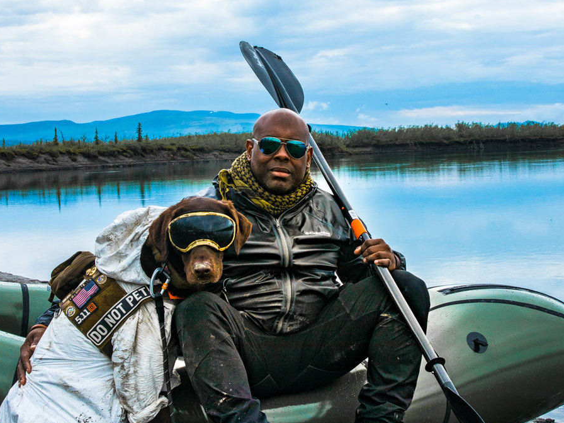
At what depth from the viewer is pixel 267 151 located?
10.0 feet

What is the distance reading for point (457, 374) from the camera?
124 inches

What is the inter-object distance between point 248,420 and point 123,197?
49.3 feet

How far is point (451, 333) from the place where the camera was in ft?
10.8

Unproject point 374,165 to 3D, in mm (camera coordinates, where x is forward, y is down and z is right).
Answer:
(30054, -1860, 3734)

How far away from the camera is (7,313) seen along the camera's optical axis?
12.5 feet

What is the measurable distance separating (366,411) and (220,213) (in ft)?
3.02

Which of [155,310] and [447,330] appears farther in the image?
[447,330]

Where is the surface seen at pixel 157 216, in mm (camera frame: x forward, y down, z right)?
(2715, 20, -449)

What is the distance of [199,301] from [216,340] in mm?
152

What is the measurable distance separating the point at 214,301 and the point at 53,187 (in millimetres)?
20791

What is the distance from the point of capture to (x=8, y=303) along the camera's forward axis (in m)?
3.83

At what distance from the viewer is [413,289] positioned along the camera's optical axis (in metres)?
2.85

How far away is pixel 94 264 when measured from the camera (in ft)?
9.21

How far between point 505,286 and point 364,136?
41.1 meters

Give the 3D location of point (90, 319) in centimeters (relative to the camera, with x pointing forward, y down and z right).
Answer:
(263, 38, -67)

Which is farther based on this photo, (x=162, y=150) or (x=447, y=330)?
(x=162, y=150)

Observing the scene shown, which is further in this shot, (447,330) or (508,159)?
(508,159)

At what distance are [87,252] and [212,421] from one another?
851mm

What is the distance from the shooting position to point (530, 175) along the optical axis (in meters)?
19.9

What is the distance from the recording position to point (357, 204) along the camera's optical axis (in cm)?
1415

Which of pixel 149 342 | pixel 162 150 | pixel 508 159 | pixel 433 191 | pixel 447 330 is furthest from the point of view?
pixel 162 150

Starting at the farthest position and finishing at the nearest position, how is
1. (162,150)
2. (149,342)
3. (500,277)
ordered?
(162,150), (500,277), (149,342)
